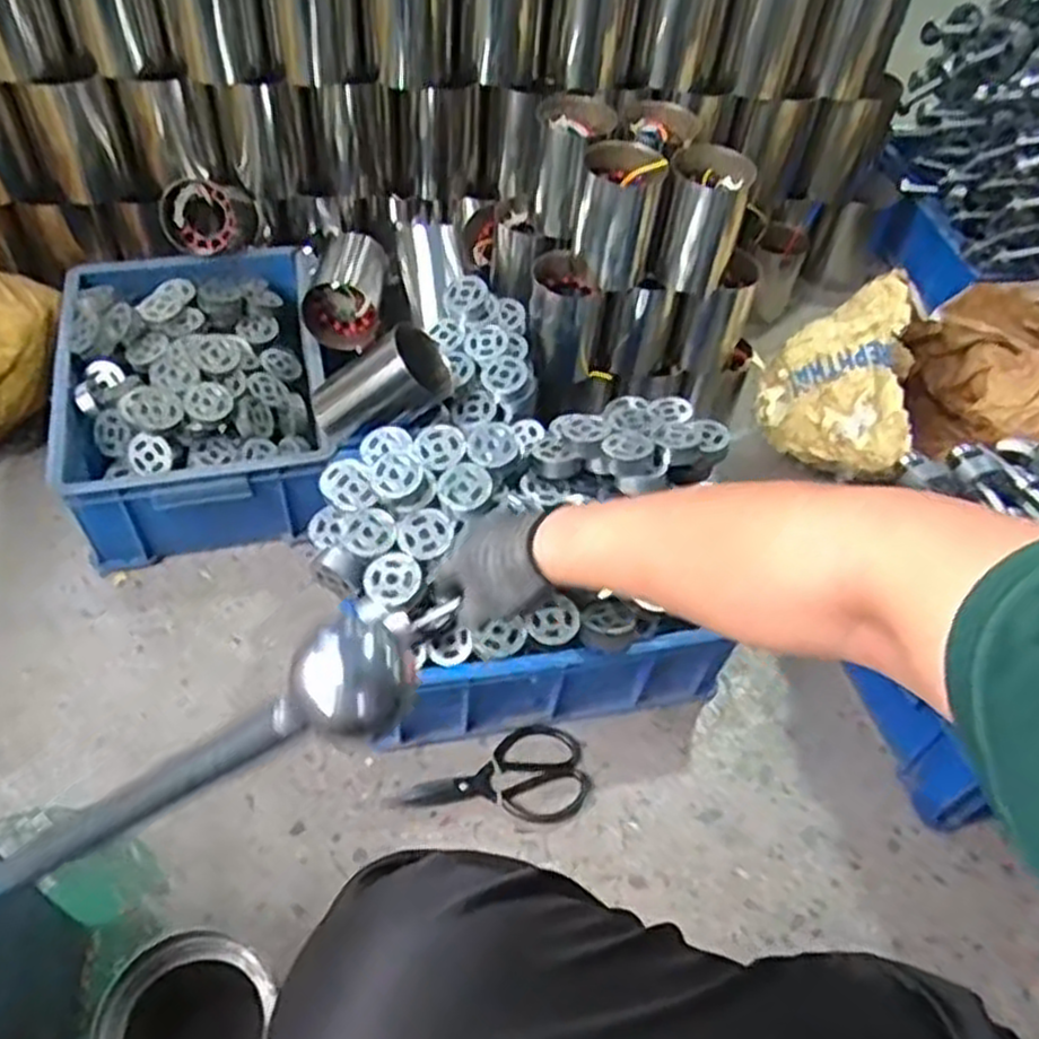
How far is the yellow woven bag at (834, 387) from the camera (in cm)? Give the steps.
Edge pixels: (878, 275), (878, 478)
Physical size ≈ 25.9 cm
Apparent size = 478 - 275 = 203 px
Focal length ≈ 870 px
Distance = focal length · physical size / apparent size = 870 · 25.9 / 203 = 111.0 cm
